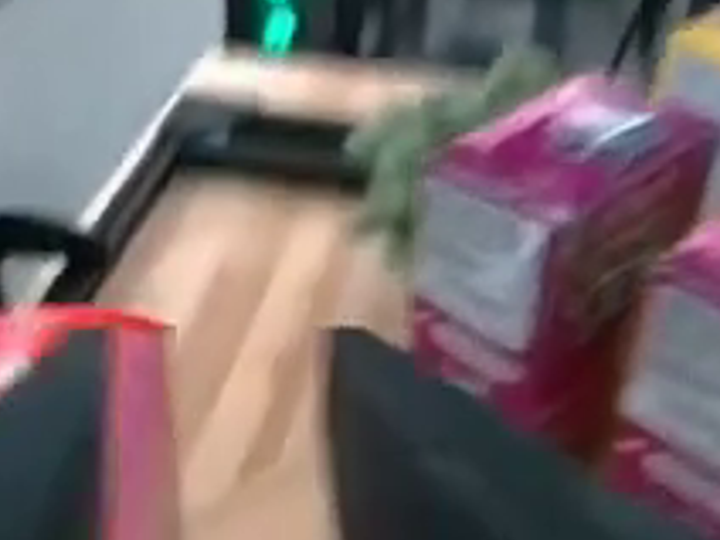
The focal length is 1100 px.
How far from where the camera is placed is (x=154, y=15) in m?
3.026

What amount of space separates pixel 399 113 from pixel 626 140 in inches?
12.53

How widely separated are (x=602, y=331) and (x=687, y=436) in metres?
0.046

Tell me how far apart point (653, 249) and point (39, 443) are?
0.255m

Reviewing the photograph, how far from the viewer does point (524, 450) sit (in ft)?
0.274

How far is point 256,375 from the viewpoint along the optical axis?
0.615m

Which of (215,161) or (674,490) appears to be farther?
(215,161)

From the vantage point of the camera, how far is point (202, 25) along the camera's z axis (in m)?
2.993

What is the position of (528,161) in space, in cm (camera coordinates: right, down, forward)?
(4.0, -2.8, 28.8)

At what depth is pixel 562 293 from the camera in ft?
0.950

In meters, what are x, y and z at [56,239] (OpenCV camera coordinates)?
(-0.183, -0.018, 0.644)

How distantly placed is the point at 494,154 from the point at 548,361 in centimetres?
5.6

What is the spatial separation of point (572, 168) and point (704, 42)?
0.092 meters

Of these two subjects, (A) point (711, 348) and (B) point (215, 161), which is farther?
(B) point (215, 161)

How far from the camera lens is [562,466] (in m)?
0.081

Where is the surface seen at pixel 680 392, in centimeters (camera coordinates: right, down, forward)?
(6.9, 2.6, 26.6)

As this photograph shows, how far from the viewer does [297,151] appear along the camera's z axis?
766mm

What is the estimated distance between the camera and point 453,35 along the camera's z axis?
2568 millimetres

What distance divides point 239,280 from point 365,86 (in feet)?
0.767

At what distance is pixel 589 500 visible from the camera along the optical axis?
0.076m
